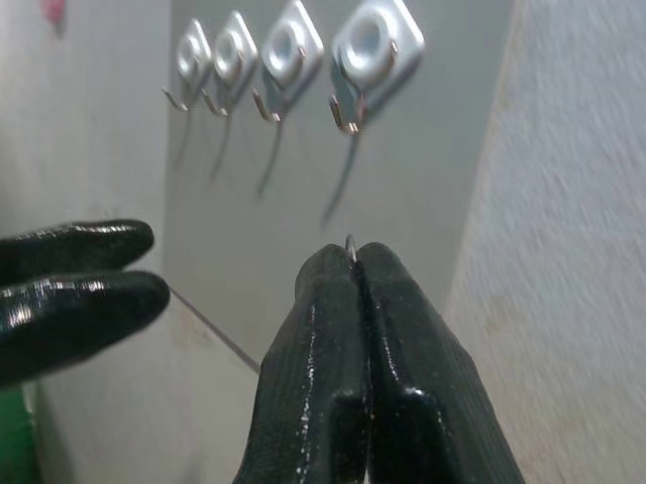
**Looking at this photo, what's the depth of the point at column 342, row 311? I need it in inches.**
2.6 in

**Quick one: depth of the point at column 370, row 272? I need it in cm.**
7.9 cm

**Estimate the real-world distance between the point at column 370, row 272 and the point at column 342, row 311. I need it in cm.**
1.4 cm

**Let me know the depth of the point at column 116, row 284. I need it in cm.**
12.3 cm

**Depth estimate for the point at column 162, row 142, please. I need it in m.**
0.383 m

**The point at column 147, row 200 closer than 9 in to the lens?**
no

